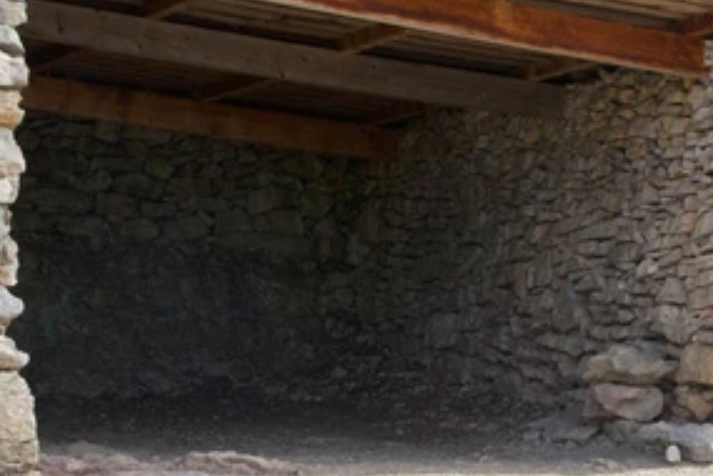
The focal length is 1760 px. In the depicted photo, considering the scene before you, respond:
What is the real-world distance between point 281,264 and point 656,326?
4.51 m

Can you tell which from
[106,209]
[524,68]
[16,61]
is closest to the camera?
[16,61]

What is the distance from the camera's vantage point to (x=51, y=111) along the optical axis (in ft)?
40.8

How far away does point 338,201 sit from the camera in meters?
14.3

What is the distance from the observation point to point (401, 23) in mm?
9334

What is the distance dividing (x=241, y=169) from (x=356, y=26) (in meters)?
3.69

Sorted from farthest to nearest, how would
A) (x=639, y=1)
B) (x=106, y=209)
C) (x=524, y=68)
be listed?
(x=106, y=209) → (x=524, y=68) → (x=639, y=1)

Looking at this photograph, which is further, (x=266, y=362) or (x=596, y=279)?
(x=266, y=362)

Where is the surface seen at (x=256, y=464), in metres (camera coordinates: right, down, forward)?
(-0.49, 1.11, 8.64)

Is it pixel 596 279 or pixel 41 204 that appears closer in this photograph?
pixel 596 279

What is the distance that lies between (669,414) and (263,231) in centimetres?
490

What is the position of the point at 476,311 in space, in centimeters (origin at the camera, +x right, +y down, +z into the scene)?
(84, 51, 1227)

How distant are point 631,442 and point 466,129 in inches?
140

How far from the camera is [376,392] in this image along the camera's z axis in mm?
13032

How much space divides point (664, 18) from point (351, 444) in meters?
3.09

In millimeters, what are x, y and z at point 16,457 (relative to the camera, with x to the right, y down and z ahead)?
(-1453, 935, 7574)

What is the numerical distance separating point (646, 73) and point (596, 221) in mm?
964

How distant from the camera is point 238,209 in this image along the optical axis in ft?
46.1

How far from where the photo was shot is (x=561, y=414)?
10.7 meters

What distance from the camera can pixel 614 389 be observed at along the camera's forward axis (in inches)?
396

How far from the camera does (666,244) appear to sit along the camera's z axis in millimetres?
10239

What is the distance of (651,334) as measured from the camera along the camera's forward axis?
10318mm
